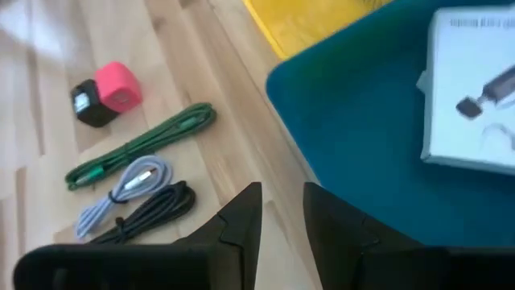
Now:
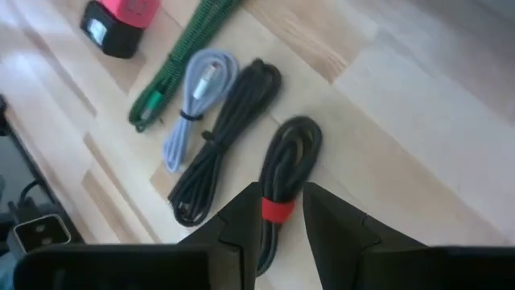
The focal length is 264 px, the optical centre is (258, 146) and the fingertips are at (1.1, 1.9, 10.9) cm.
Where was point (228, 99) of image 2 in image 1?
[148, 201]
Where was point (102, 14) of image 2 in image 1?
[93, 93]
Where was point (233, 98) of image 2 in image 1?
[153, 202]
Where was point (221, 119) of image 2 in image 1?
[137, 214]
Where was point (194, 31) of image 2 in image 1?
[153, 137]
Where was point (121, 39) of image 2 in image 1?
[98, 114]
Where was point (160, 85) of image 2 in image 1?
[106, 163]
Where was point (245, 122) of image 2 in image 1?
[153, 223]
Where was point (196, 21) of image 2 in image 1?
[158, 131]
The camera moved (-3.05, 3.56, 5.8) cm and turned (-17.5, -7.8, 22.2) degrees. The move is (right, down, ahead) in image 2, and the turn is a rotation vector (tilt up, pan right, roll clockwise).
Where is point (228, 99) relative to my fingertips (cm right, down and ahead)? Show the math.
Match in image 1: (148, 201)
Lens distortion: small
Corrected for the turn = (148, 201) rotated by (17.5, 7.8, -22.2) degrees = (202, 149)
Parallax in y = 149 - 99 = 50 px
Pixels from centre = 149 - 146 = 3 px
Depth = (focal length * move down - pixels from centre * move ahead) / parallax = (264 * 3.56 - 3 * 5.8) / 50 = (939.84 - 17.4) / 50 = 922.44 / 50 = 18.4 cm
Right of the camera = (x - centre x) * depth / focal length = (228 - 258) * 18.4 / 264 = -2.1 cm
Down from the camera = (y - centre y) * depth / focal length = (99 - 146) * 18.4 / 264 = -3.3 cm
Offset = (right, down, depth) - fingertips = (-2.1, -3.3, 18.4) - (1.1, 1.9, 10.9) = (-3.2, -5.2, 7.5) cm
Between the fingers? no
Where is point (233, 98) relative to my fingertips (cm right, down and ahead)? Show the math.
Match in image 1: (153, 202)
Lens distortion: small
Corrected for the turn = (153, 202) rotated by (17.5, 7.8, -22.2) degrees = (207, 148)
Parallax in y = 148 - 98 = 50 px
Pixels from centre = 148 - 146 = 2 px
Depth = (focal length * move down - pixels from centre * move ahead) / parallax = (264 * 3.56 - 2 * 5.8) / 50 = (939.84 - 11.6) / 50 = 928.24 / 50 = 18.6 cm
Right of the camera = (x - centre x) * depth / focal length = (233 - 258) * 18.6 / 264 = -1.8 cm
Down from the camera = (y - centre y) * depth / focal length = (98 - 146) * 18.6 / 264 = -3.4 cm
Offset = (right, down, depth) - fingertips = (-1.8, -3.4, 18.6) - (1.1, 1.9, 10.9) = (-2.9, -5.3, 7.7) cm
Between the fingers? no
